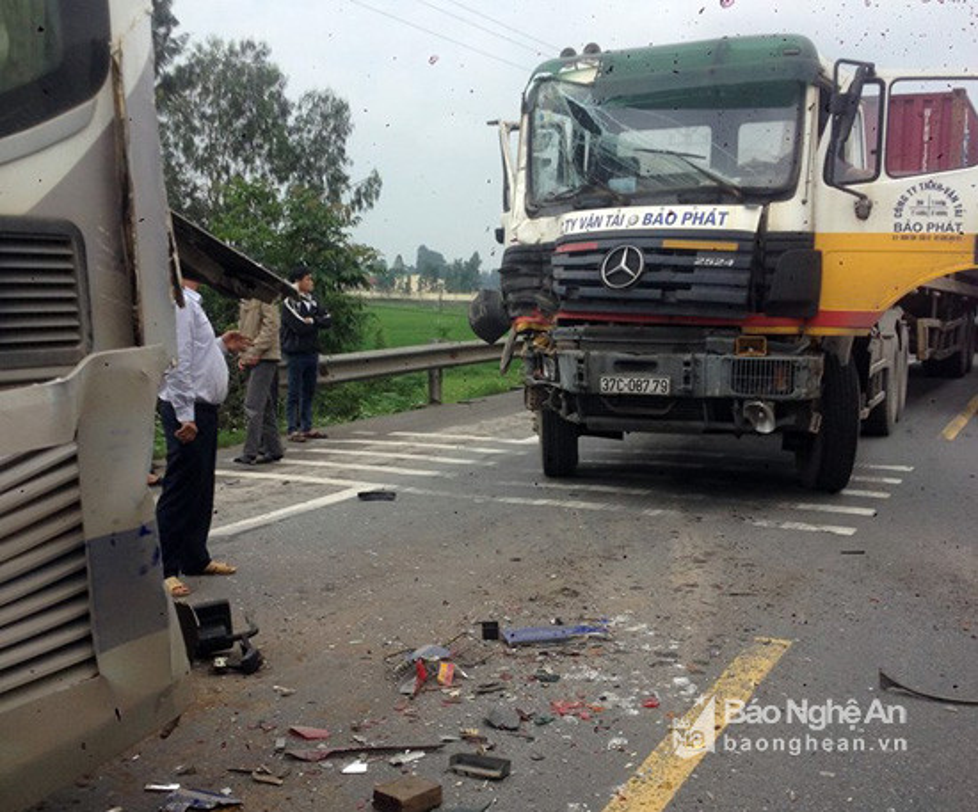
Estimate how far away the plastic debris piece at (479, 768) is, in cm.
378.1
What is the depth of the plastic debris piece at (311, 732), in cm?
409.0
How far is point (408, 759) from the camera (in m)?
3.891
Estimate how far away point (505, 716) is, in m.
4.199
